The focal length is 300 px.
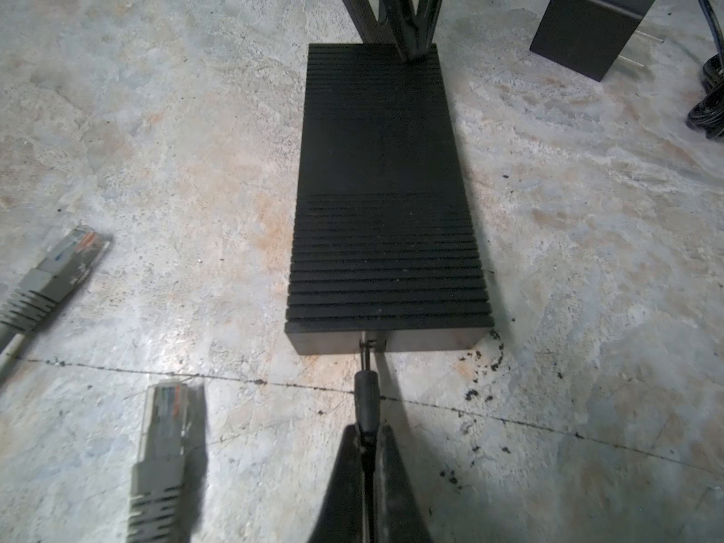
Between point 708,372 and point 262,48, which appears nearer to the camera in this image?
point 708,372

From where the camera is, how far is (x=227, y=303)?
0.416ft

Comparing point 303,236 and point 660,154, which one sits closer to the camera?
point 303,236

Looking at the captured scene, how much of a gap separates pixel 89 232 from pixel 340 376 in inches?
4.78

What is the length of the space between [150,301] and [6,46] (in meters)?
0.212

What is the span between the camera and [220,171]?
0.510ft

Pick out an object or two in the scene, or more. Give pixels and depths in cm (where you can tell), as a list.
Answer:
- switch port (372, 345): 10.7 cm
- slim black barrel plug (366, 399)
- narrow ribbed matte black box (384, 188): 11.9 cm

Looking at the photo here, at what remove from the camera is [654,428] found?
10.7 cm

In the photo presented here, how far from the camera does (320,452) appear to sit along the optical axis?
0.342ft

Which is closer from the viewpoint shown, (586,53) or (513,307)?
(513,307)

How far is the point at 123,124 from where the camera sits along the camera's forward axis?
6.67 inches

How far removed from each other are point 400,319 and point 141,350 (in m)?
0.100

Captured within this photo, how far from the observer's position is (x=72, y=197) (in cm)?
14.9

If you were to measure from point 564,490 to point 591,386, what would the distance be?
0.036 metres

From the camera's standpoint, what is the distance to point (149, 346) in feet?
0.393

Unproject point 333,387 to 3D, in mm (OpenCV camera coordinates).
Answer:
(-10, 40, 113)

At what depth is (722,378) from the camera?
11.4 centimetres

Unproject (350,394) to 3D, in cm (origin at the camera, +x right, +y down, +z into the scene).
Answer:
(-0.4, 4.2, 11.2)
